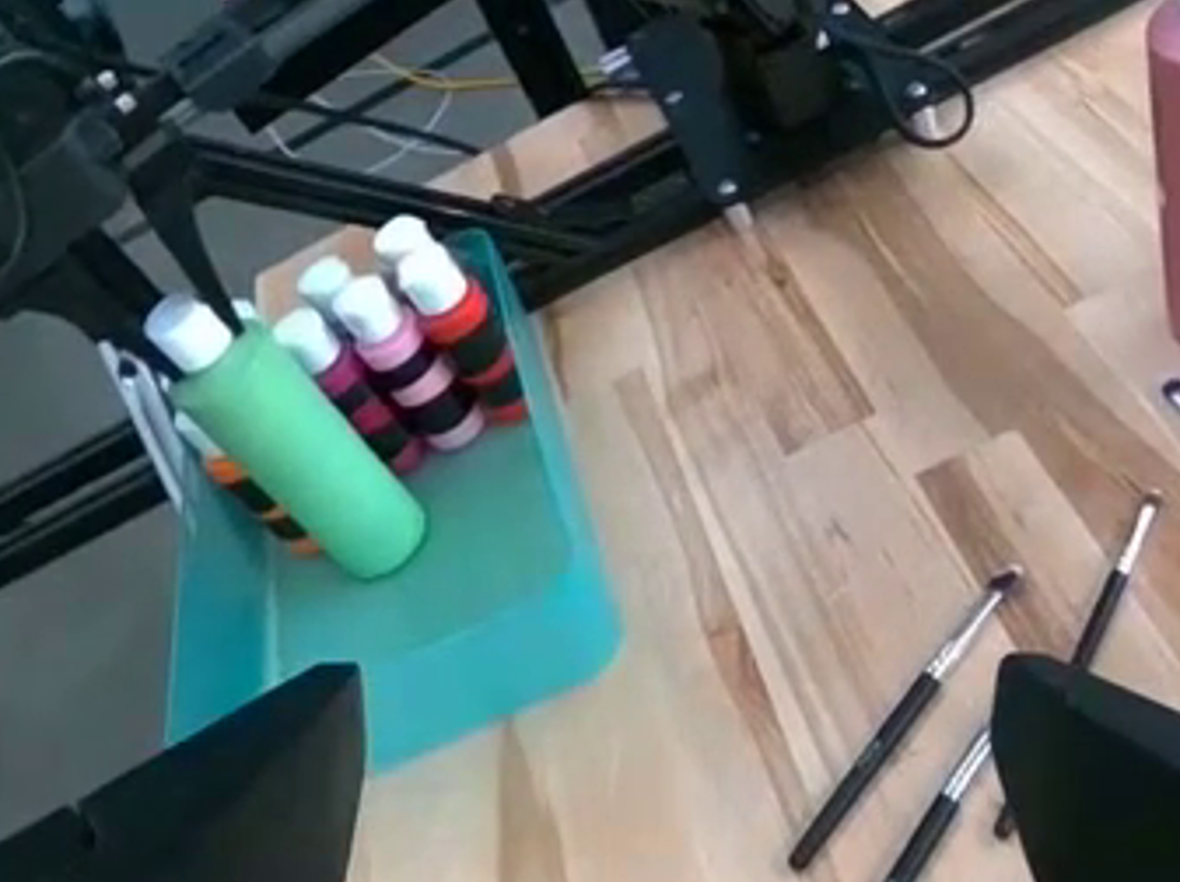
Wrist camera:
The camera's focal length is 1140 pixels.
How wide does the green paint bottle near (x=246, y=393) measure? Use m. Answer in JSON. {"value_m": 0.045}
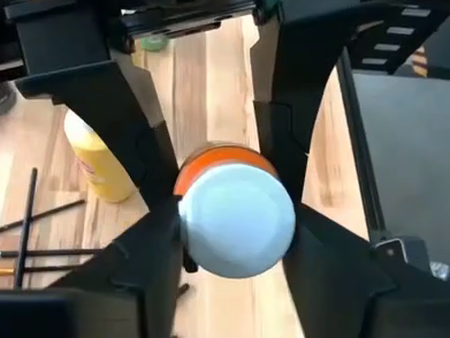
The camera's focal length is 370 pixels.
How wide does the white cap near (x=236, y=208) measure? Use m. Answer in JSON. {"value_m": 0.027}
